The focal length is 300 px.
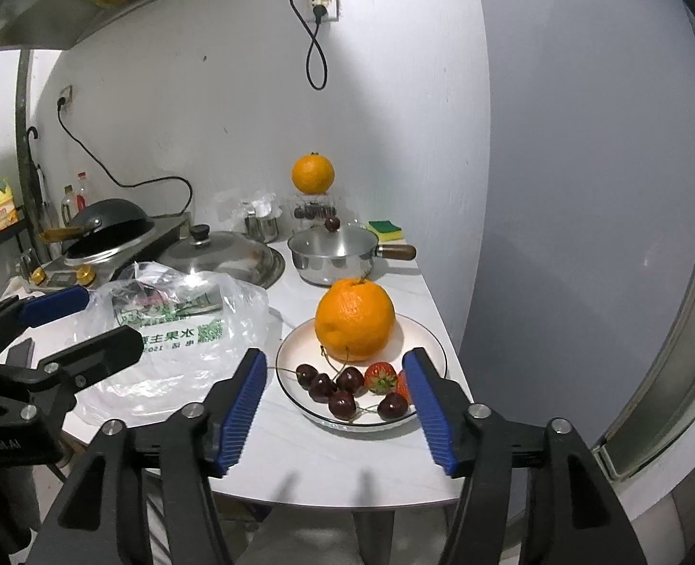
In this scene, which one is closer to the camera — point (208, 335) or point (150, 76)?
point (208, 335)

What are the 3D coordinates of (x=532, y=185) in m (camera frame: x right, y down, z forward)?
(0.297, -0.152, 0.385)

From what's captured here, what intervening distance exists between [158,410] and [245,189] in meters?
0.65

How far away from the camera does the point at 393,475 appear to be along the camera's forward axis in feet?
0.71

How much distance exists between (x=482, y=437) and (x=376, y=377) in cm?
22.3

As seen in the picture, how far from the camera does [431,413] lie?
8.5 centimetres

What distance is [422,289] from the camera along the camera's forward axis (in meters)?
0.51

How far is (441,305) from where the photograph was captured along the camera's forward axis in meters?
0.92

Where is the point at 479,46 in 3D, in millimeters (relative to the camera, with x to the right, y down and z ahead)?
(371, -641, 552)

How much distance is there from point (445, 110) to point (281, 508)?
33.62 inches

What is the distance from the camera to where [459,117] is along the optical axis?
0.66 m

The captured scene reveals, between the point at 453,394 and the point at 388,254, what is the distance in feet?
1.47

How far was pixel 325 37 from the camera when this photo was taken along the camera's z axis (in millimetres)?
565

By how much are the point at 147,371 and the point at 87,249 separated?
16.83 inches

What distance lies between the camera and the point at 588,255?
275mm

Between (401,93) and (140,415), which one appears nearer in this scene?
(140,415)

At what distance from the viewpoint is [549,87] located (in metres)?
0.28

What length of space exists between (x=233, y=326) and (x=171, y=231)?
1.433ft

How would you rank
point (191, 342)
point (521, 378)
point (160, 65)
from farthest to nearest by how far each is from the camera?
1. point (160, 65)
2. point (521, 378)
3. point (191, 342)

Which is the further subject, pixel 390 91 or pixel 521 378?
pixel 390 91

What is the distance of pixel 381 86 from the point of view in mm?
631

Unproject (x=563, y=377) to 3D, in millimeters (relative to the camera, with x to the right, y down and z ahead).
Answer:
(304, 134, 316)

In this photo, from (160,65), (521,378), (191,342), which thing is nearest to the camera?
(191,342)
